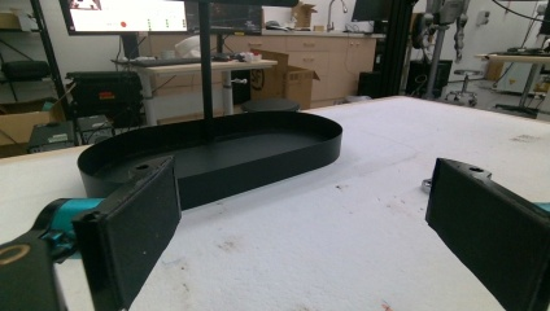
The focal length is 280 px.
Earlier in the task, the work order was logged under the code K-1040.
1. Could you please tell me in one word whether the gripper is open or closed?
Open
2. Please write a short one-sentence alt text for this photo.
A robot gripper faces a black oval tray on a white tabletop in a cluttered workshop.
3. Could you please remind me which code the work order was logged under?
Code K-1040
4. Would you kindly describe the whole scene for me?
Two dark gripper fingers frame a white, slightly marked work surface that holds a low black tray with rounded ends and an upright black post. Behind it is a busy room with desks, a lit screen, cardboard boxes and wooden cabinets with a sink tap.
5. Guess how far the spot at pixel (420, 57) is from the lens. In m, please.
3.45 m
